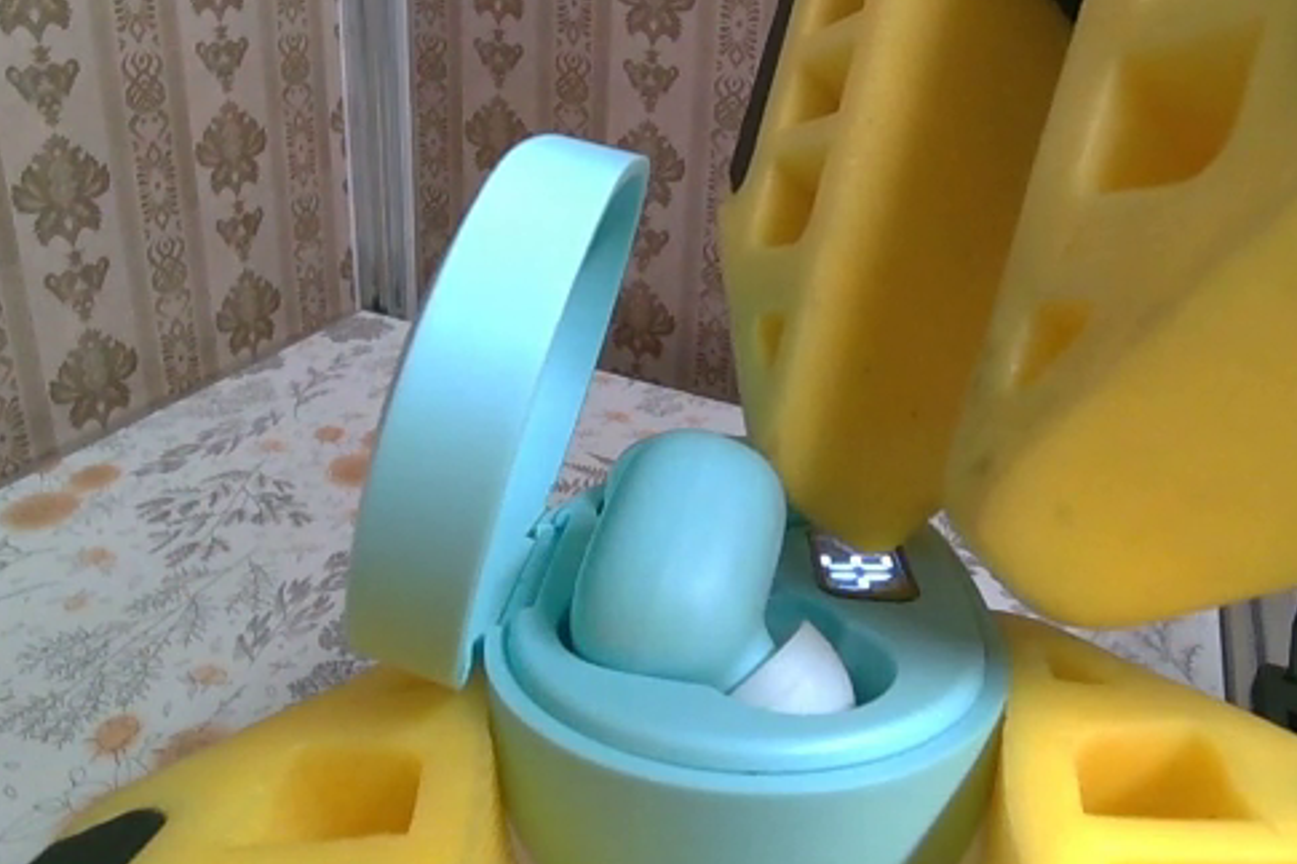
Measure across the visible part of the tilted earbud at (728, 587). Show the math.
Real size ≈ 1.9 cm
Edge pixels: (704, 684), (762, 459)
Apparent size = √((762 − 704)² + (684 − 459)²) = 232 px
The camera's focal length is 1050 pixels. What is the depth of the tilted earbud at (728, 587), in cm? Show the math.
Depth = focal length × real size / apparent size = 1050 × 1.9 / 232 = 8.6 cm
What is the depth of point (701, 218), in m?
0.85
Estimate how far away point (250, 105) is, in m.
0.81
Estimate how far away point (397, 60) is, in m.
0.90
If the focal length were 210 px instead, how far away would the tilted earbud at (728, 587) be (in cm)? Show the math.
Depth = focal length × real size / apparent size = 210 × 1.9 / 232 = 1.7 cm
